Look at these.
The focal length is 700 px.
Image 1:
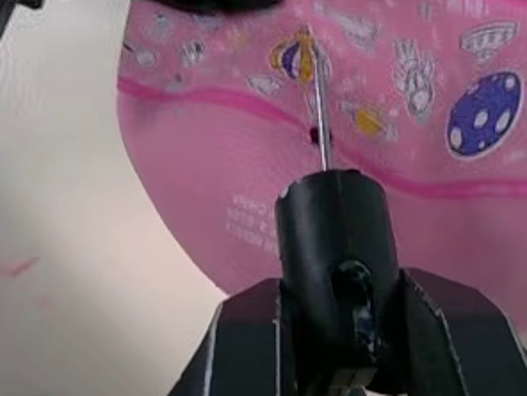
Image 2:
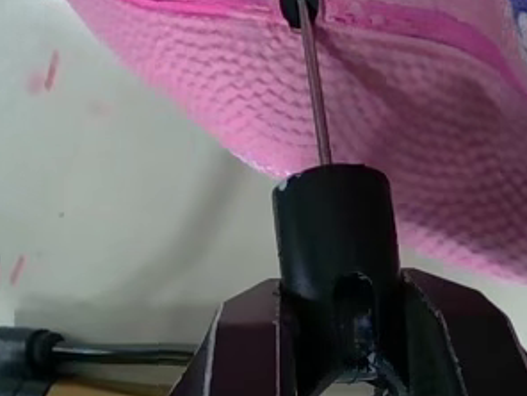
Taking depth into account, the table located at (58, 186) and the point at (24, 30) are 6cm apart.
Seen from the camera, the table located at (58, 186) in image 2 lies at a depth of 28cm.
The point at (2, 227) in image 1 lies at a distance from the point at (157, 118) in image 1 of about 14cm.
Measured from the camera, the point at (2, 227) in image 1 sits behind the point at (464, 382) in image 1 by 27cm.
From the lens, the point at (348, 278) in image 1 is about 9cm away.
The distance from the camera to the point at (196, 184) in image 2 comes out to 25cm.
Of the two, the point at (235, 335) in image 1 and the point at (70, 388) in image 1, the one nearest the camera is the point at (235, 335) in image 1.
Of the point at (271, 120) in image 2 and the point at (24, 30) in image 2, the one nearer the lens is the point at (271, 120) in image 2.
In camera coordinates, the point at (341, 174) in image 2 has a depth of 10cm.
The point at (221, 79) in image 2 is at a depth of 13cm.
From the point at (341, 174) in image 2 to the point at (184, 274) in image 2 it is 17cm.
